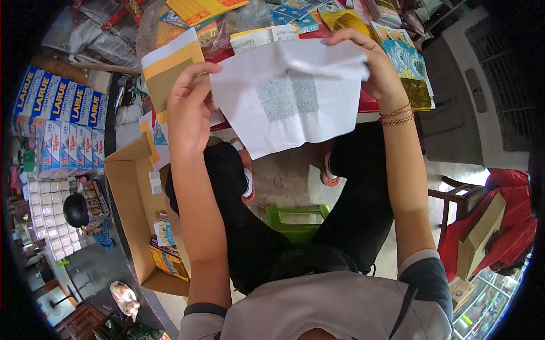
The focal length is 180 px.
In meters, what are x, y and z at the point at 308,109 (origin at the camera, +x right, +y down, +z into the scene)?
(0.044, -0.087, 0.219)

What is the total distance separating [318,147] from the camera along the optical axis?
2.466 feet

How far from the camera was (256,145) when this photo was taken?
0.27m

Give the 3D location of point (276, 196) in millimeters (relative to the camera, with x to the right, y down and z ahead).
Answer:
(10, 97, 786)

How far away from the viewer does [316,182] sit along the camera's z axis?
0.78 metres

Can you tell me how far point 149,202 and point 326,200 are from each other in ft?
3.29

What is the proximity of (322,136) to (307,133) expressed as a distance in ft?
0.08

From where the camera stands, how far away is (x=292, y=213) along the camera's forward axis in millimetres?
799

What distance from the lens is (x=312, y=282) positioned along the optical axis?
23.1cm

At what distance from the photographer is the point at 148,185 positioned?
0.88 meters

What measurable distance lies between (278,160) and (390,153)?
55.3 cm

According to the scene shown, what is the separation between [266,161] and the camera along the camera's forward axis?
2.518 feet

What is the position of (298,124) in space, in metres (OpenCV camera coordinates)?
(0.033, -0.073, 0.240)

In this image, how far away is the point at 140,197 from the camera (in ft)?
2.51

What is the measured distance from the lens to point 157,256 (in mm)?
735
